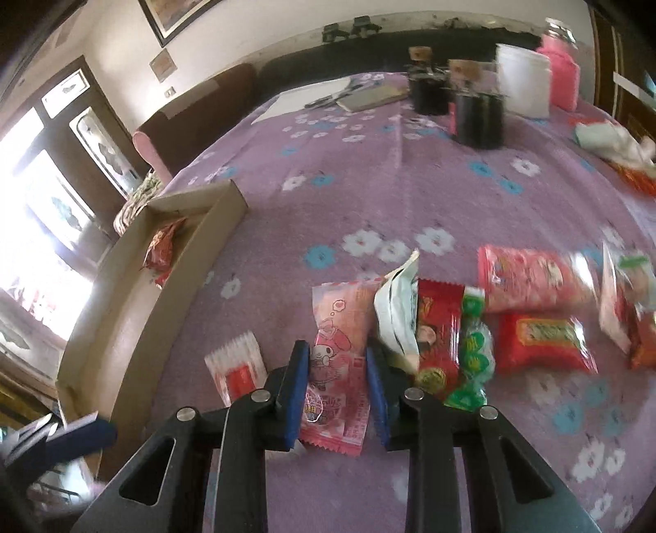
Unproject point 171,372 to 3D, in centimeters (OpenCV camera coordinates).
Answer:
(-12.6, 7.0, 15.5)

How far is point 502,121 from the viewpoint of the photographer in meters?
0.167

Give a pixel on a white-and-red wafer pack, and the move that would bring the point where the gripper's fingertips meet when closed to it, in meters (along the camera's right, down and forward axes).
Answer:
(236, 369), offset (-0.059, 0.015, 0.006)

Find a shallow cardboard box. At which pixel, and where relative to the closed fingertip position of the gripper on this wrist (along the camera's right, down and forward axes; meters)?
(135, 312), offset (-0.211, -0.005, 0.076)

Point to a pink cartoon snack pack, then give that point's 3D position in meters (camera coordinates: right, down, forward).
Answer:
(340, 324), at (0.003, 0.020, 0.115)

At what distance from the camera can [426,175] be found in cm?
19.0

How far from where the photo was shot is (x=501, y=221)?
146 millimetres

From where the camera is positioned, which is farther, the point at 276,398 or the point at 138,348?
the point at 138,348

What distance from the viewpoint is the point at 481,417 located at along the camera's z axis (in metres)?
0.061

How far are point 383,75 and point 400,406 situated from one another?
58.9cm

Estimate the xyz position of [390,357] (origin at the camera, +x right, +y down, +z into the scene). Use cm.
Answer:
(2.3, 3.1, 9.9)

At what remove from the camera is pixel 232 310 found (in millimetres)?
171

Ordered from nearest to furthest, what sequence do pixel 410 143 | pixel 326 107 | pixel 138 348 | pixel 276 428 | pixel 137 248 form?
pixel 276 428 < pixel 138 348 < pixel 410 143 < pixel 137 248 < pixel 326 107

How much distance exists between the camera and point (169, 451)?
48mm

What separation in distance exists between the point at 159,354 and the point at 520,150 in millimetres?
371

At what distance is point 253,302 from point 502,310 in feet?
0.505

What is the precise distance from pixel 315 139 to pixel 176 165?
46.99 inches

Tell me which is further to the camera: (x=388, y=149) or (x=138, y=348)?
(x=388, y=149)

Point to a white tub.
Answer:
[523, 82]

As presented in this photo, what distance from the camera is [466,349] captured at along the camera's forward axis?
0.316 feet

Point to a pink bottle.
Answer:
[564, 70]

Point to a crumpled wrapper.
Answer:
[607,142]

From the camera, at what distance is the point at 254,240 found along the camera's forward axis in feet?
0.675
